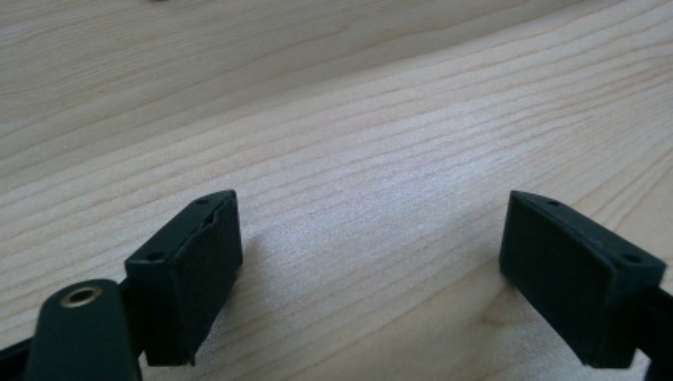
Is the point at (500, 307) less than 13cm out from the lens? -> yes
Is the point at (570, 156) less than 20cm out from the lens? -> yes
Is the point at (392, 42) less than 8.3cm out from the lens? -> no
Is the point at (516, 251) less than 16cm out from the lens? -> yes
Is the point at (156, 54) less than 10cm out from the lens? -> no
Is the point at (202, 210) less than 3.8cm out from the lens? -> no
